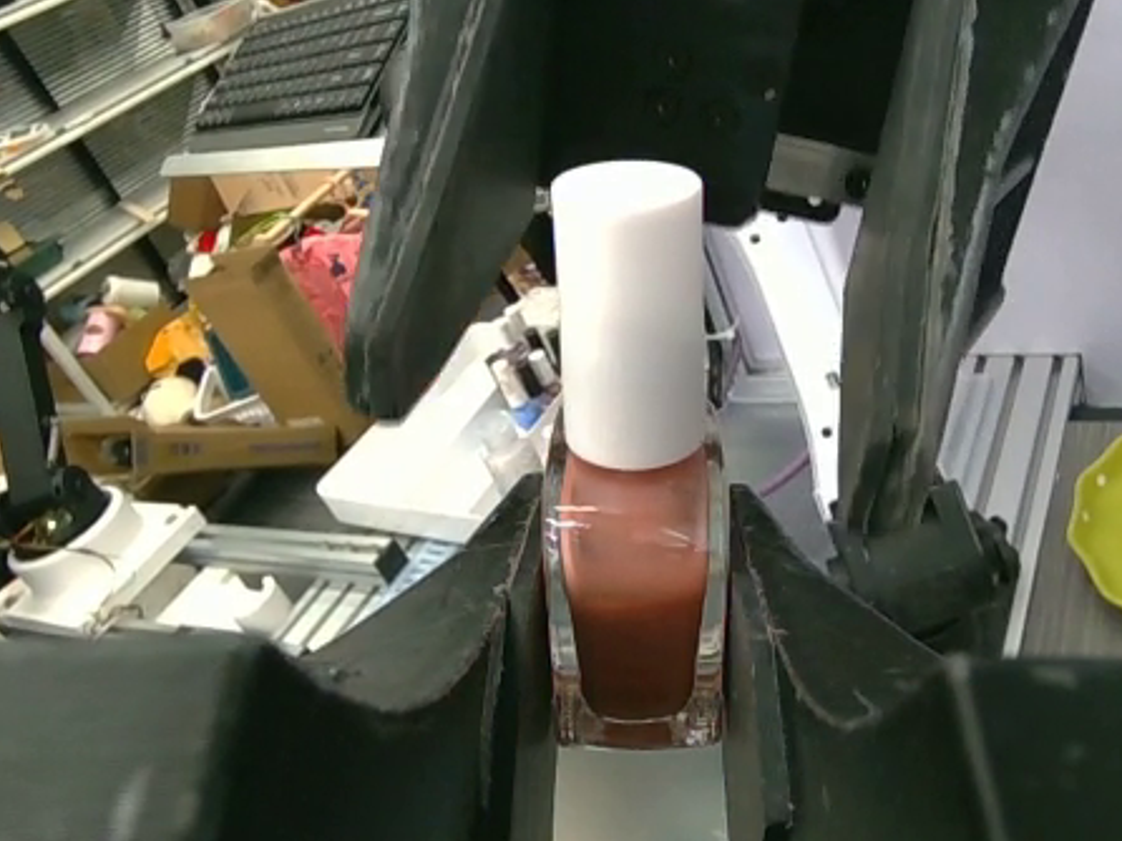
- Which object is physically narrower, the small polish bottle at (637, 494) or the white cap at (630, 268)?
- the white cap
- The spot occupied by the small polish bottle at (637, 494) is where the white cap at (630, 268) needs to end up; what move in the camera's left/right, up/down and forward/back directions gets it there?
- right: 1mm, down: 24mm and forward: 9mm
